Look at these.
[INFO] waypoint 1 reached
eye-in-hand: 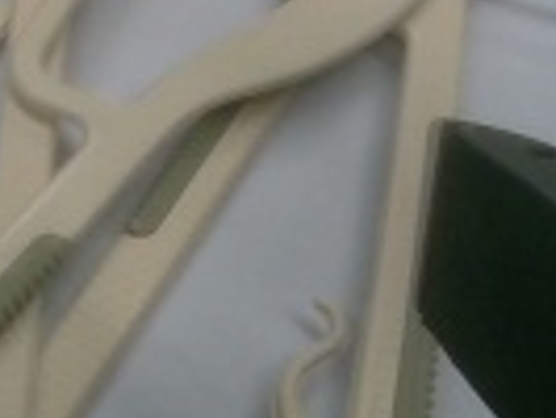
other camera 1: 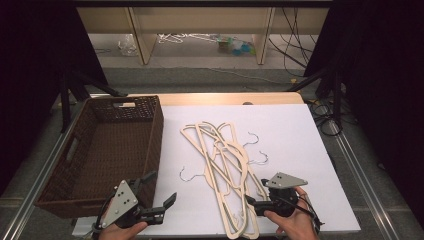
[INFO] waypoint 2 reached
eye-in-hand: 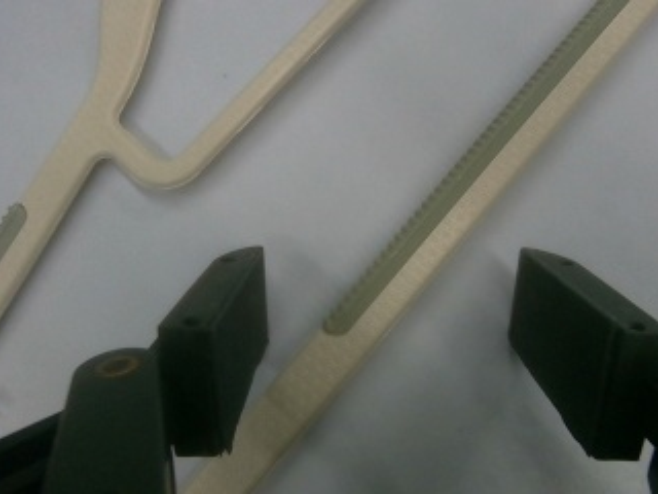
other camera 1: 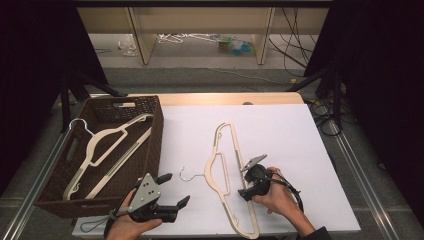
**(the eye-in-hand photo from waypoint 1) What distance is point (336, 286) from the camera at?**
17.6cm

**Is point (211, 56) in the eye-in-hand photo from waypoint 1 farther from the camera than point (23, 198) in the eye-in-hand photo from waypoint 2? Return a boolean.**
True

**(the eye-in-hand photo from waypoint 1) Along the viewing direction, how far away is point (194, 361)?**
16.4cm

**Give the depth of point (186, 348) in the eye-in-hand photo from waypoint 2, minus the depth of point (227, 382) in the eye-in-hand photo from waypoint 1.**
-9.9cm

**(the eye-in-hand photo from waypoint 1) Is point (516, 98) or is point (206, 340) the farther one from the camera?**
Point (516, 98)

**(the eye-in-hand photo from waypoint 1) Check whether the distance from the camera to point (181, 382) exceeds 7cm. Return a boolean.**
True

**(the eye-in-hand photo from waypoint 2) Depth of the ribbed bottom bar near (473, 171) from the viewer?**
11.0cm

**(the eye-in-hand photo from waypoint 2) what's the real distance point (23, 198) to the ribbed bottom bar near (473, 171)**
11.2cm

